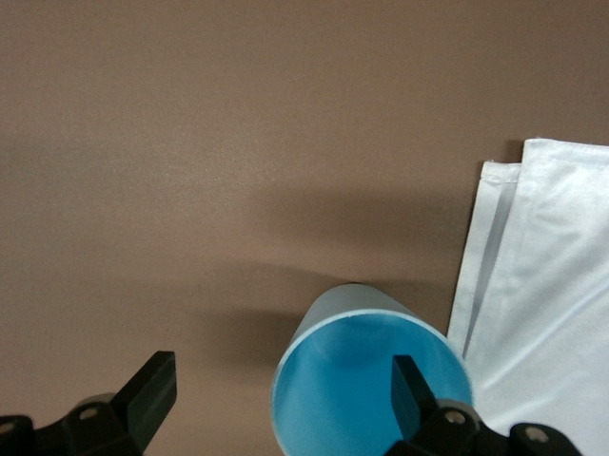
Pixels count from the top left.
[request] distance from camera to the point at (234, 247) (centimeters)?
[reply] 21.8 centimeters.
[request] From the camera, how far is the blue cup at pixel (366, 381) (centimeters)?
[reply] 20.9 centimeters.
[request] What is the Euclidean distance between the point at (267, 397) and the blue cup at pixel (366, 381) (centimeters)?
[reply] 6.3 centimeters.
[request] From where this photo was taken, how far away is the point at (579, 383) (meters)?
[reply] 0.216 meters.
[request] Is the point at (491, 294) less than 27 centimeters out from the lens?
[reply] Yes.
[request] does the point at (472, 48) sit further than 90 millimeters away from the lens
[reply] Yes.
